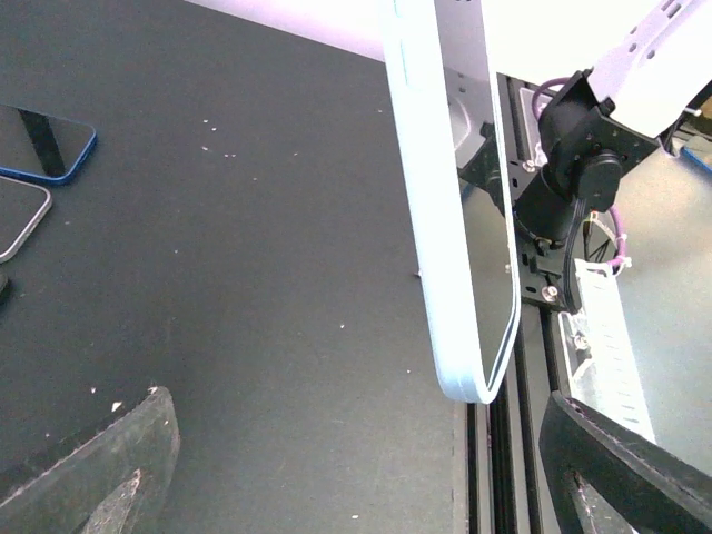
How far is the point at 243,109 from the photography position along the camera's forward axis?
1.508ft

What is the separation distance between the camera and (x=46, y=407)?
257 millimetres

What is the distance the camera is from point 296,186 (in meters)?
0.413

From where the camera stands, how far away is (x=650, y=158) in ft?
2.028

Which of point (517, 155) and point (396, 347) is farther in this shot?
point (517, 155)

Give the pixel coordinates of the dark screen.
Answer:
(492, 267)

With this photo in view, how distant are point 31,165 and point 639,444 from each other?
43.3cm

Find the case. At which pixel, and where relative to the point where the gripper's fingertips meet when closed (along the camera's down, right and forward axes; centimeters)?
(445, 200), offset (-4.9, 1.9, 0.3)

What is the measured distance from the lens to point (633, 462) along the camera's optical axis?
2.53 inches

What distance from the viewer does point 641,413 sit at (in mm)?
357

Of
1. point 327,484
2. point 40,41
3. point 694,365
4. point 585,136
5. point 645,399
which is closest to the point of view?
point 327,484

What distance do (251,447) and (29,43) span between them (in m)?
0.461

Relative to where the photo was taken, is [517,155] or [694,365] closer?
[694,365]

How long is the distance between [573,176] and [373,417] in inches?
9.79

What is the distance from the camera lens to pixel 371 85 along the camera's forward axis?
0.547 meters

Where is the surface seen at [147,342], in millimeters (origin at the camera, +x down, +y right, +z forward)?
(49, -143, 295)

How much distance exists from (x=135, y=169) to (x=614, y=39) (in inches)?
24.99

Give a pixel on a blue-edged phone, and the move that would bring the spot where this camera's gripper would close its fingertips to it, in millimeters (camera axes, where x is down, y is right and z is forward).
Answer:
(45, 145), offset (-139, -264, 269)

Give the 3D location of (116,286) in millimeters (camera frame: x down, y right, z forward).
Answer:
(12, -173, 312)

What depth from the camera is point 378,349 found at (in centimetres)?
33.6
